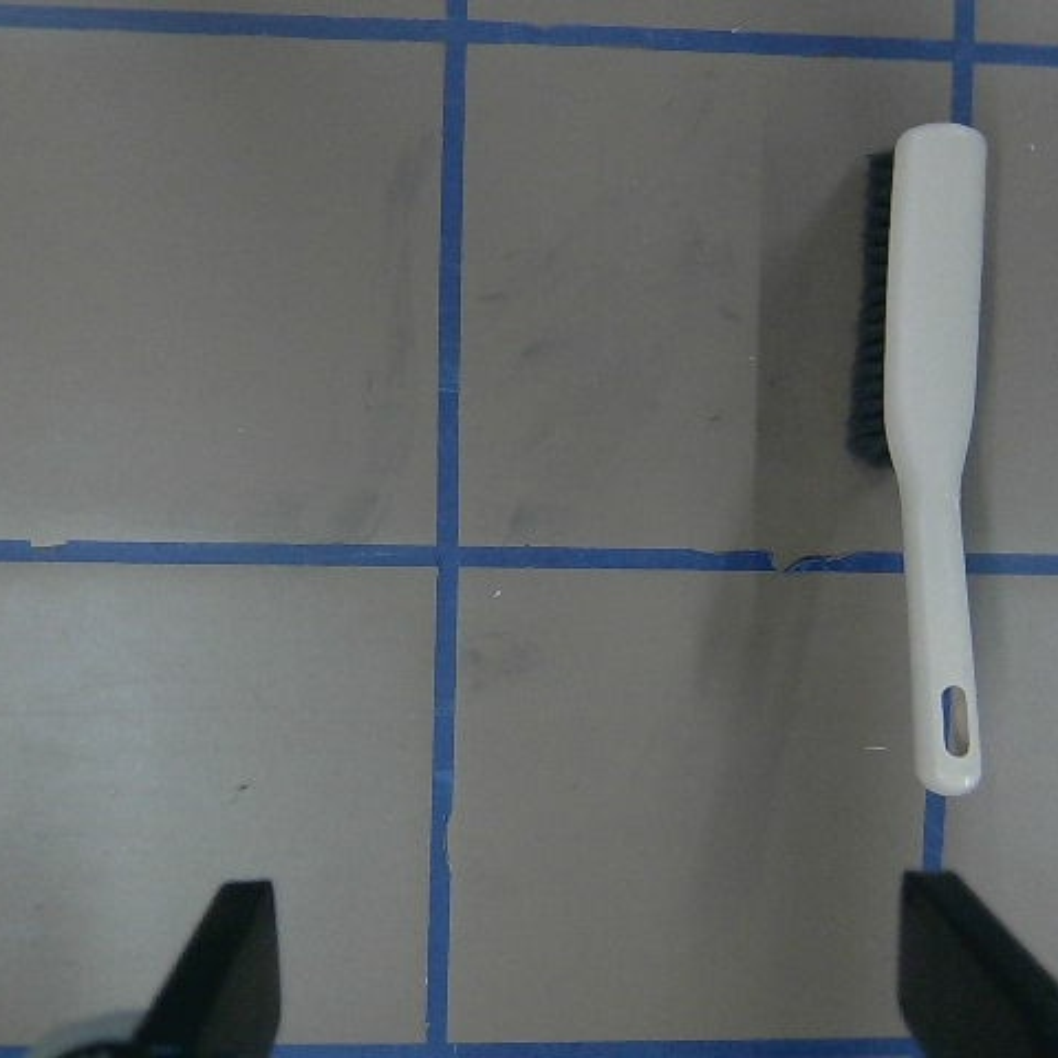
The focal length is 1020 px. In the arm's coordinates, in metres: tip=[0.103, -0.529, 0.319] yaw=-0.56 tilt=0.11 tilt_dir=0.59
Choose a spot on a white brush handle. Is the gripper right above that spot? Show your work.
White brush handle: at (940, 159)
Spot straight below the gripper: (506, 656)
Gap right in the image ~ 0.183 m
Gap up in the image ~ 0.211 m
Image right, in the arm's axes = (cos(yaw), sin(yaw)) = (cos(-0.56), sin(-0.56)) = (0.847, -0.531)
Image up, in the arm's axes = (-sin(yaw), cos(yaw)) = (0.531, 0.847)
Move = gap right * image right + gap up * image up = 0.183 * (0.847, -0.531) + 0.211 * (0.531, 0.847) = (0.267, 0.082) m
Target = tip + move = (0.103, -0.529) + (0.267, 0.082) = (0.370, -0.447) m
Length of the move = sqrt(0.267**2 + 0.082**2) = 0.279 m
Lined up (within 0.02 m)? 0.279 >= 0.02, so no
